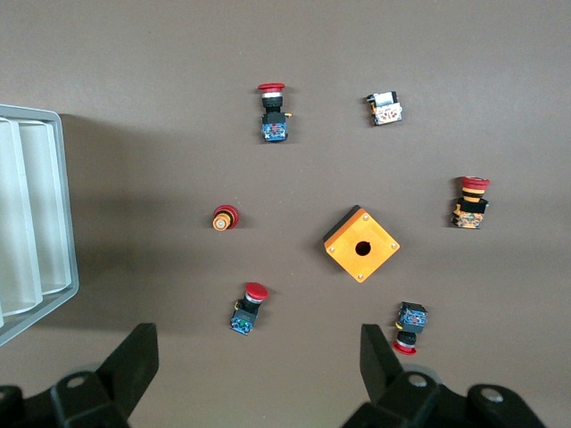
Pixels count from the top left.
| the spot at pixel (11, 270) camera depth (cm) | 45 |
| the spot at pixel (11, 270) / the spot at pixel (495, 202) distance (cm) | 69 |
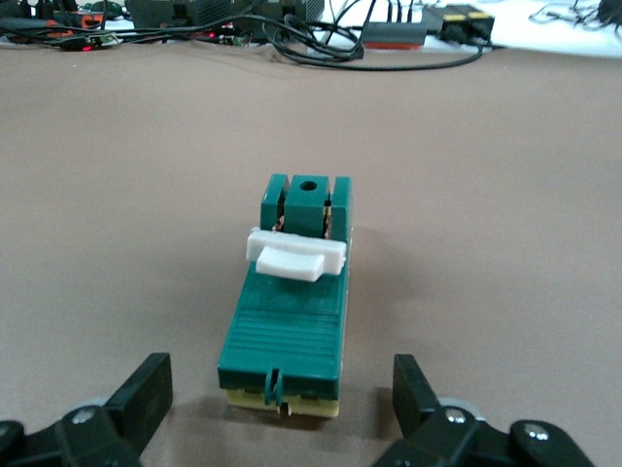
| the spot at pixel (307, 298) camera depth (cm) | 15 |
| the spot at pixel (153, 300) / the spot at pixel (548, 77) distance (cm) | 48 |
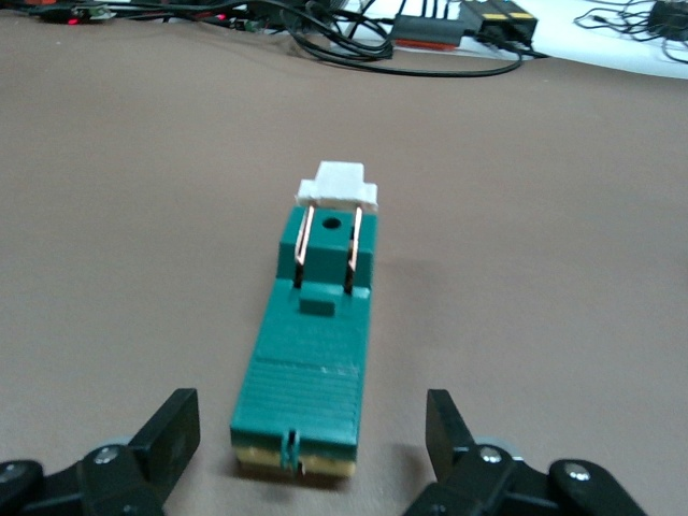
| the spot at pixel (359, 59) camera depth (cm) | 48 |
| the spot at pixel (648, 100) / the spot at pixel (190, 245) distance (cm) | 48 |
